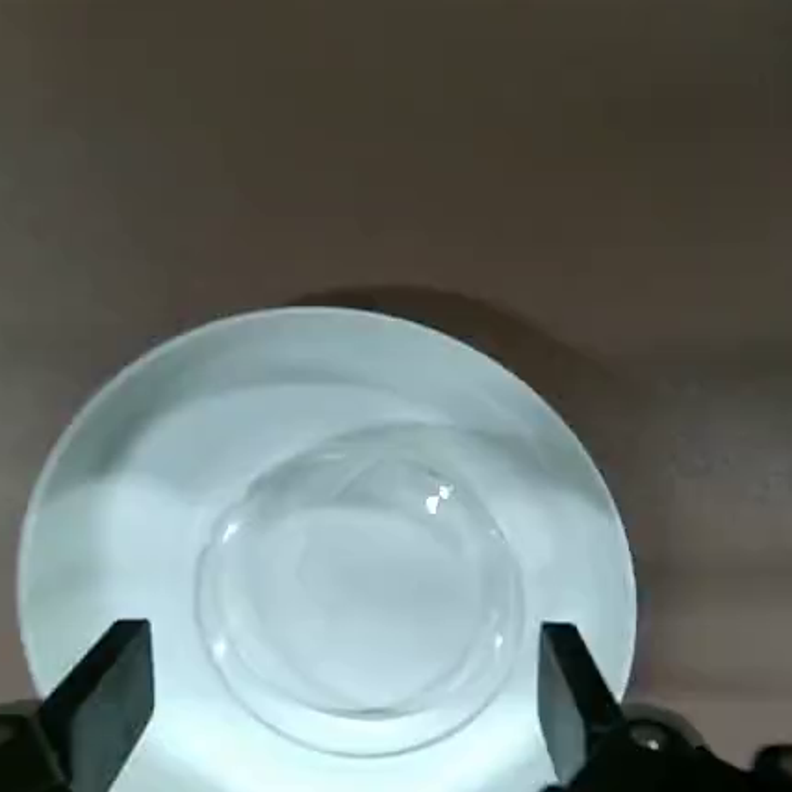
Would the hand remain short of the white disc at x=329, y=572 following a 3.4 cm forward move along its axis?
=> Yes.
